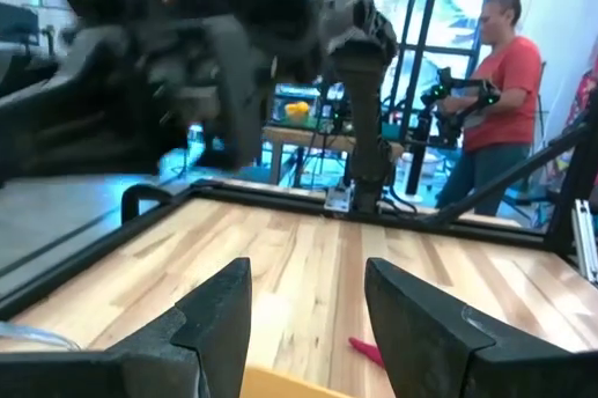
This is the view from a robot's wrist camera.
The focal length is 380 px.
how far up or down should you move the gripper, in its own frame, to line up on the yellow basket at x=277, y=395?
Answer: Down 13.5 centimeters
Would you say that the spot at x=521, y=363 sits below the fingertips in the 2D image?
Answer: Yes
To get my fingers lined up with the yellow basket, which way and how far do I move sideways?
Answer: Left 0.9 centimeters
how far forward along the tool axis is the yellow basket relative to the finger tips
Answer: About 8.7 centimeters
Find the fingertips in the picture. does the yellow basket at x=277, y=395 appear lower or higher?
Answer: Lower
